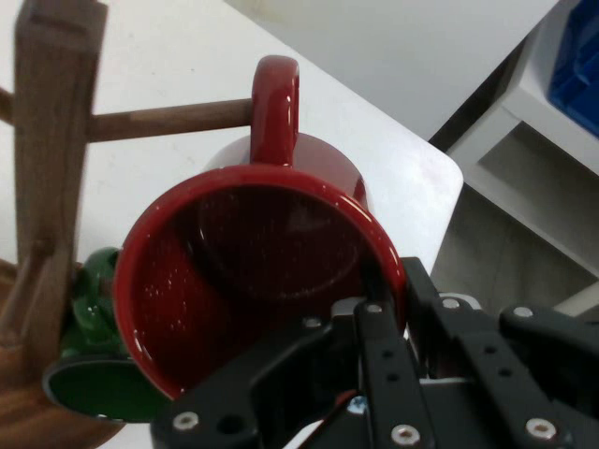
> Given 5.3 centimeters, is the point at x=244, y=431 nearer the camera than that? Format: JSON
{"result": false}
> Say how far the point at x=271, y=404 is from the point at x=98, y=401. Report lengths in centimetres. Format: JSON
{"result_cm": 26.0}
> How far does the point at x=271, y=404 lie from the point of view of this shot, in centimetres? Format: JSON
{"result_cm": 12.6}
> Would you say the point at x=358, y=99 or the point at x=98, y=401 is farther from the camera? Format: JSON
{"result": "point at x=358, y=99"}
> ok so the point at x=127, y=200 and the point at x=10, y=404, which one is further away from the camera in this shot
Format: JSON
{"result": "point at x=127, y=200"}
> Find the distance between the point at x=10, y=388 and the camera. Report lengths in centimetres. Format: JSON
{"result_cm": 38.6}
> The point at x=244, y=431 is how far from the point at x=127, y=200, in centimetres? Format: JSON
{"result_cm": 44.4}
